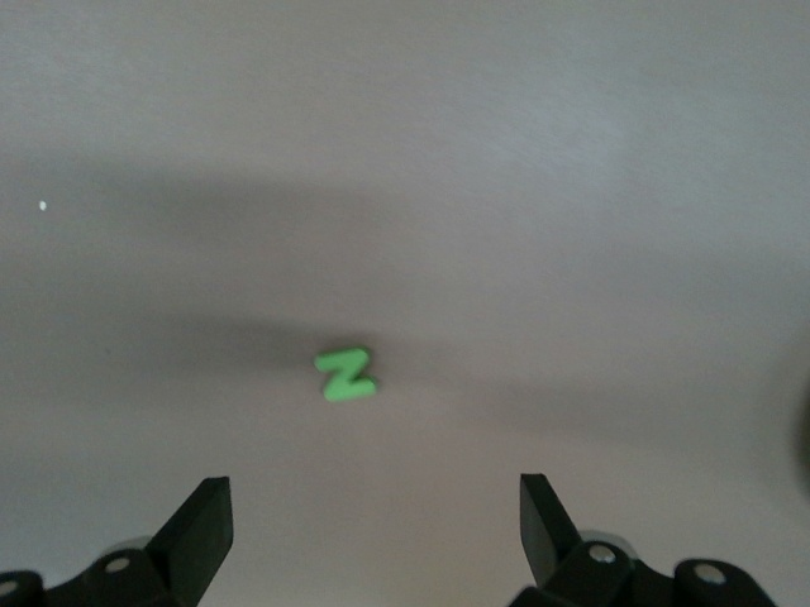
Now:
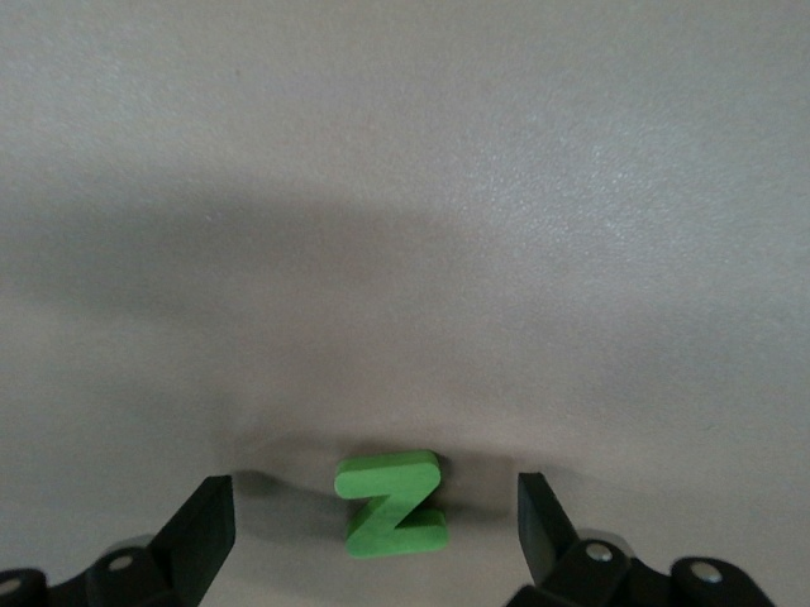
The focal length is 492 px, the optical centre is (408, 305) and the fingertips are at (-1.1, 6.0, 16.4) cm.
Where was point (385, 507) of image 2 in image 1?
[341, 373]
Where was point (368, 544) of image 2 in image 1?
[333, 392]
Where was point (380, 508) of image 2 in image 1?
[339, 374]
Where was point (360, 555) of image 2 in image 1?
[331, 397]
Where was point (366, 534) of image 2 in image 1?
[332, 387]
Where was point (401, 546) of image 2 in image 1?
[352, 392]
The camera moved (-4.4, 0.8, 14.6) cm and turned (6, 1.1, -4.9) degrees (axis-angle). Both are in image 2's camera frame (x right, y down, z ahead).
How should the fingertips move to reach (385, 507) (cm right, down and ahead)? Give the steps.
Match in image 1: (341, 373)
Lens distortion: small
Corrected for the turn = (341, 373) rotated by (-6, -1.1, 4.9) degrees = (322, 420)
Shift in y = 420 - 507 = -87 px
Pixels from centre = 420 - 305 = 115 px
Depth = (focal length * move down - pixels from centre * move ahead) / shift = (492 * 0.8 - 115 * 14.6) / (-87) = (393.6 - 1679) / (-87) = -1285.4 / (-87) = 14.8 cm
Right of the camera = (x - centre x) * depth / focal length = (385 - 408) * 14.8 / 492 = -0.7 cm
Down from the camera = (y - centre y) * depth / focal length = (507 - 305) * 14.8 / 492 = 6.1 cm
From the fingertips = (right, down, depth) - fingertips = (-0.7, 6.1, 14.8) - (-1.1, 6.0, 16.4) = (0.4, 0.1, -1.6) cm
Between the fingers? yes
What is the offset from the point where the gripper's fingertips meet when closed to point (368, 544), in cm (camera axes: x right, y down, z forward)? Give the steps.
Match in image 1: (333, 392)
Lens distortion: small
Corrected for the turn = (333, 392) rotated by (-6, -1.1, 4.9) degrees = (312, 439)
Shift in y = 439 - 544 = -105 px
Pixels from centre = 439 - 305 = 134 px
Depth = (focal length * move down - pixels from centre * move ahead) / shift = (492 * 0.8 - 134 * 14.6) / (-105) = (393.6 - 1956.4) / (-105) = -1562.8 / (-105) = 14.9 cm
Right of the camera = (x - centre x) * depth / focal length = (368 - 408) * 14.9 / 492 = -1.2 cm
Down from the camera = (y - centre y) * depth / focal length = (544 - 305) * 14.9 / 492 = 7.2 cm
From the fingertips = (right, down, depth) - fingertips = (-1.2, 7.2, 14.9) - (-1.1, 6.0, 16.4) = (-0.1, 1.2, -1.5) cm
Between the fingers? maybe
